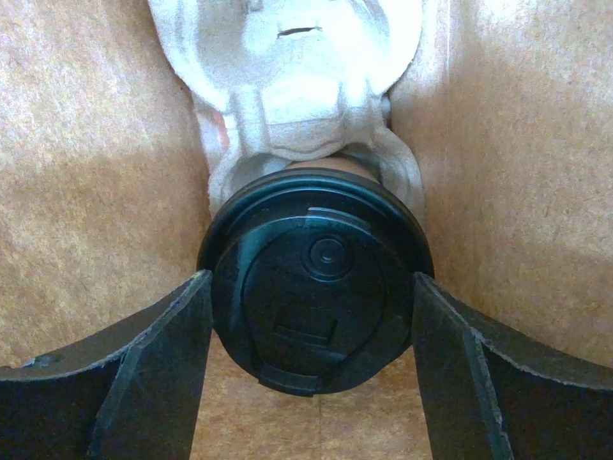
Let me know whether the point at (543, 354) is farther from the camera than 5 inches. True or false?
False.
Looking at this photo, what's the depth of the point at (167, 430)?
0.099 meters.
